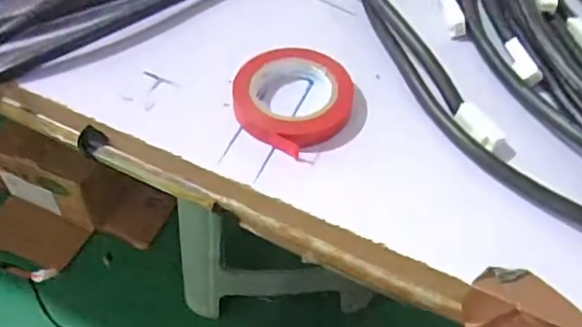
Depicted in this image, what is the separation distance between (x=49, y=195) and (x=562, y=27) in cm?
102.4

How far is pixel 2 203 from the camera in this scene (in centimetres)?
113.7

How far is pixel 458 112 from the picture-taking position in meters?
0.281

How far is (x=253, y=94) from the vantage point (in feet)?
0.924

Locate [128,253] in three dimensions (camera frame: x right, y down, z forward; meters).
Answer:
(-0.325, 0.181, 1.132)

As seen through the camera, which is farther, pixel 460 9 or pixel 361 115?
pixel 460 9

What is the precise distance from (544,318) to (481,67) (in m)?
0.147

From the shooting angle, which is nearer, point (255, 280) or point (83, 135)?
point (83, 135)

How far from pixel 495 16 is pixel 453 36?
26 millimetres

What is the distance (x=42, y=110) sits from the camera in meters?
0.293

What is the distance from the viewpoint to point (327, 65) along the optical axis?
0.968 ft

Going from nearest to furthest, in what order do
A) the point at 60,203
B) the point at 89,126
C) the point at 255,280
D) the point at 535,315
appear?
the point at 535,315
the point at 89,126
the point at 255,280
the point at 60,203

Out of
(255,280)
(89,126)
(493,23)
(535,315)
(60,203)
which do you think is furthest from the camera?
(60,203)

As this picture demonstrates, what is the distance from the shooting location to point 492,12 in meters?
0.323

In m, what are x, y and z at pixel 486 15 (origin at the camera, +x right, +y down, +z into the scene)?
(0.112, -0.084, 0.322)

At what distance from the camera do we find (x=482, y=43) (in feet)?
1.029

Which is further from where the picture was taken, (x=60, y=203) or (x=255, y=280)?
(x=60, y=203)

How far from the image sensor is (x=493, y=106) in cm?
30.4

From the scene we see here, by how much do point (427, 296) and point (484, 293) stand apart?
1.02 inches

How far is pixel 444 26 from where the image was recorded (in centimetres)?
32.7

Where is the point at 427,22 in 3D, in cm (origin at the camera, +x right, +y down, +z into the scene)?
(8.0, -8.3, 33.1)

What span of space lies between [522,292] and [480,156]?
0.070 meters

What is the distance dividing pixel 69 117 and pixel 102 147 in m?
0.022
